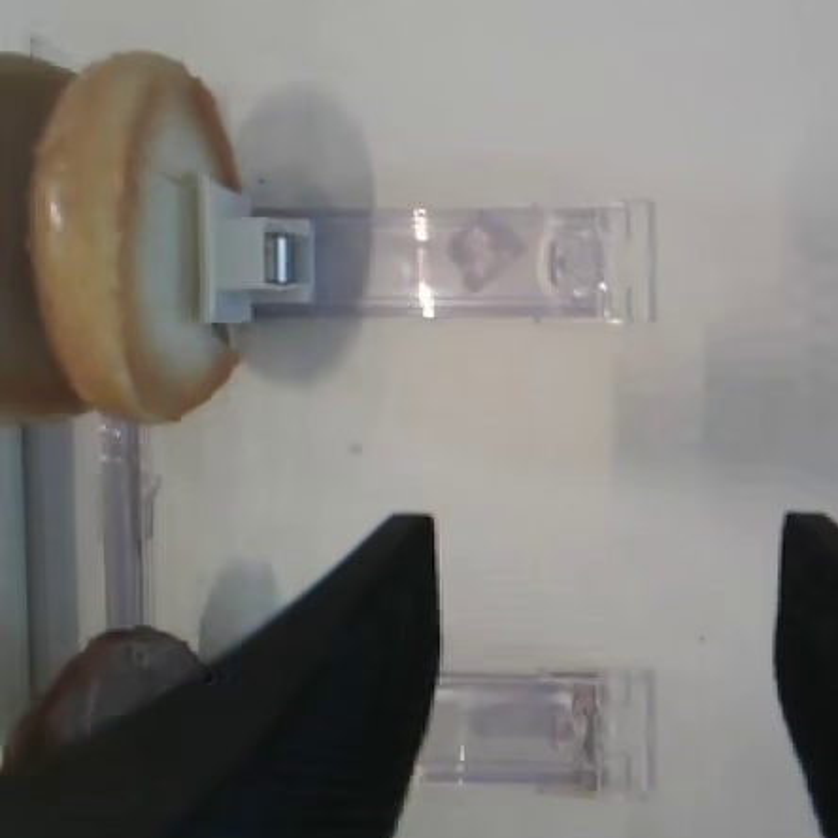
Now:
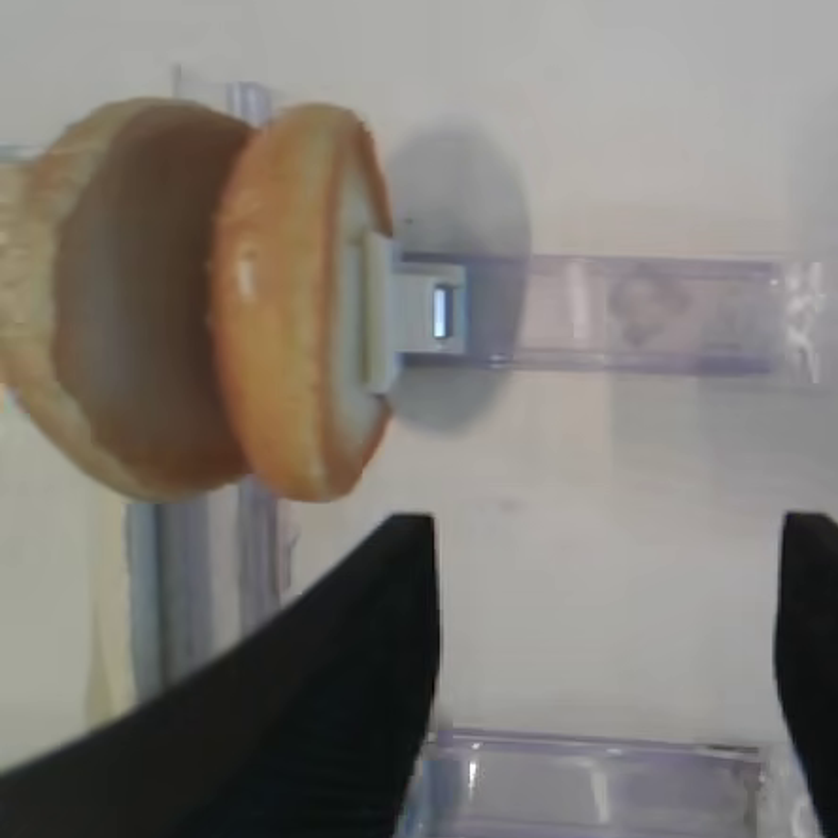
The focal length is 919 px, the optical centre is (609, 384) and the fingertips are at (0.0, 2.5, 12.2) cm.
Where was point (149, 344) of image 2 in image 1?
out of view
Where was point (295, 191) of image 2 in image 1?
[101, 116]
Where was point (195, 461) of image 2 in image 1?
[28, 390]
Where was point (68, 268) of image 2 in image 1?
out of view
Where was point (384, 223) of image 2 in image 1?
[228, 177]
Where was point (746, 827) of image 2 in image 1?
[586, 753]
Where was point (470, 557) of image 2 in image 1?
[323, 500]
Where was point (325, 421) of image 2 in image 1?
[129, 330]
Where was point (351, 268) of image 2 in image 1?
[173, 202]
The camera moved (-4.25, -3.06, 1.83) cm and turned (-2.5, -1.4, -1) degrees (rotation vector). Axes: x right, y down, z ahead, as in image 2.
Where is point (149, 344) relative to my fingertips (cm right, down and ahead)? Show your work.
In image 1: out of view, so can't triangulate
Depth by eye ≈ 19.8 cm
Right of the camera = (x - centre x) × depth / focal length = (149 - 609) × 19.8 / 919 = -9.9 cm
Down from the camera = (y - centre y) × depth / focal length = (344 - 384) × 19.8 / 919 = -0.9 cm
From the fingertips = (right, down, depth) - fingertips = (-9.9, -0.9, 19.8) - (0.0, 2.5, 12.2) = (-9.9, -3.4, 7.6) cm
If I closed now, would that point be between the fingertips? no
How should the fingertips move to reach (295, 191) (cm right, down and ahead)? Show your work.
In image 1: (101, 116)
Lens distortion: small
With the camera's turn undone = (101, 116) rotated by (2.5, 1.4, 1) degrees = (128, 67)
Parallax in x = 128 - 295 = -167 px
Pixels from centre = 128 - 609 = -481 px
Depth = (focal length × move right - pixels from centre × move ahead) / parallax = (919 × (-4.25) - (-481) × 1.83) / (-167) = (-3905.75 - (-880.23)) / (-167) = -3025.52 / (-167) = 18.1 cm
Right of the camera = (x - centre x) × depth / focal length = (295 - 609) × 18.1 / 919 = -6.2 cm
Down from the camera = (y - centre y) × depth / focal length = (191 - 384) × 18.1 / 919 = -3.8 cm
From the fingertips = (right, down, depth) - fingertips = (-6.2, -3.8, 18.1) - (0.0, 2.5, 12.2) = (-6.2, -6.3, 5.9) cm
If I closed now, would that point be between the fingertips? no
